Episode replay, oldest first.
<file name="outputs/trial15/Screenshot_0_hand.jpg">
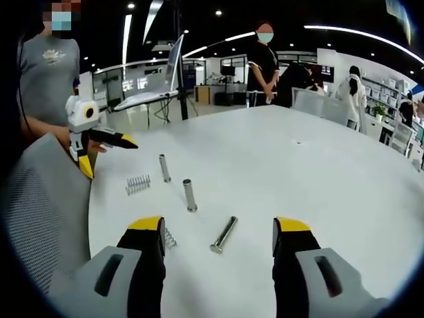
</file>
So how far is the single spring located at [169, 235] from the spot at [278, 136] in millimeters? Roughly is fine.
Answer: 456
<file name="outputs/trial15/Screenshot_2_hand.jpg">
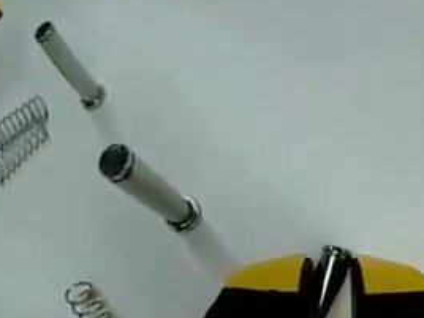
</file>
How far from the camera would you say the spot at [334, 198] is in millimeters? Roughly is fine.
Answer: 132
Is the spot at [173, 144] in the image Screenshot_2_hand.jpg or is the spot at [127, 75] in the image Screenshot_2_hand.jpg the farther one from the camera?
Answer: spot at [127, 75] in the image Screenshot_2_hand.jpg
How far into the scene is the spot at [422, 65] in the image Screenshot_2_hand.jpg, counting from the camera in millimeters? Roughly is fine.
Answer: 146
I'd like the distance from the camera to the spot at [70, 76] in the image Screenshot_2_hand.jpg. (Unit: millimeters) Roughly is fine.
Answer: 171
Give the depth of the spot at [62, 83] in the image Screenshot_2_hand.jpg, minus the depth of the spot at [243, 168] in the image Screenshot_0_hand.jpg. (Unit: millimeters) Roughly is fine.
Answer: -106
